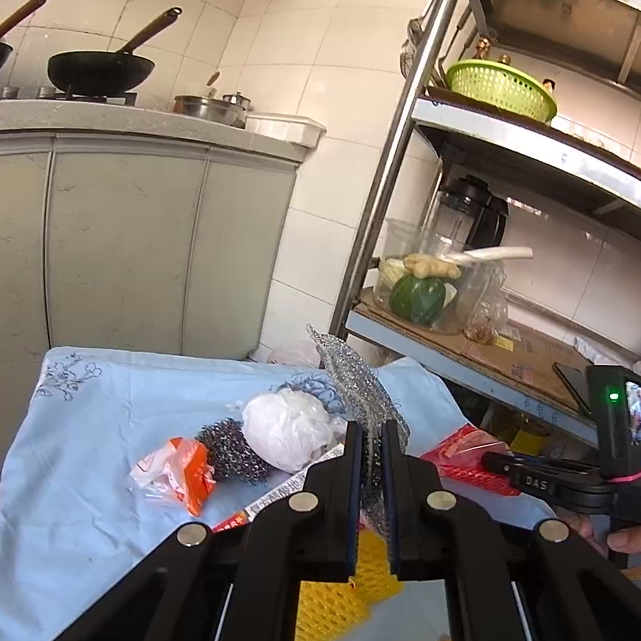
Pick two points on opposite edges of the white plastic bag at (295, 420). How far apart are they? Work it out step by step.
Actual size ~ 6.0 cm
Endpoints: (253, 449), (322, 403)
Apparent size = sqrt((322 - 253)**2 + (449 - 403)**2) = 83 px
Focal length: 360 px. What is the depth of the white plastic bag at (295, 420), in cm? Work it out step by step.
Distance from the camera = focal length * actual size / apparent size = 360 * 6.0 / 83 = 26.0 cm
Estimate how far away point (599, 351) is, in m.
0.806
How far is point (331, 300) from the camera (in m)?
1.132
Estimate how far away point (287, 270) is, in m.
1.163
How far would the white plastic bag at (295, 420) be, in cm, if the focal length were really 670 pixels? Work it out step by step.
Distance from the camera = focal length * actual size / apparent size = 670 * 6.0 / 83 = 48.4 cm
